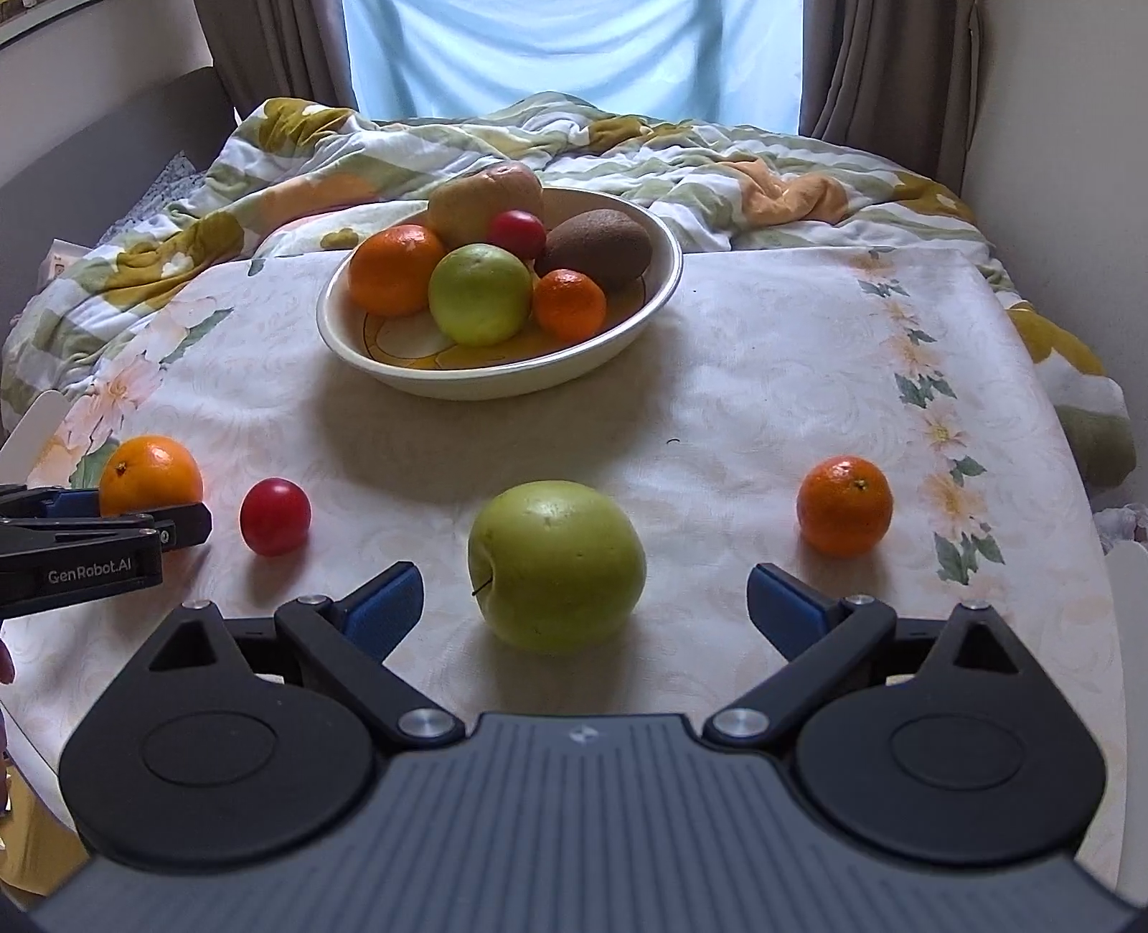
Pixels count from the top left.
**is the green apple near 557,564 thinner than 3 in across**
Yes.

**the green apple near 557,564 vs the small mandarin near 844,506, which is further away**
The small mandarin.

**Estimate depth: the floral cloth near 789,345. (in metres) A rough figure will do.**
0.26 m.

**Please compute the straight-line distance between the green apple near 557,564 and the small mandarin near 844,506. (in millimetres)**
101 mm.

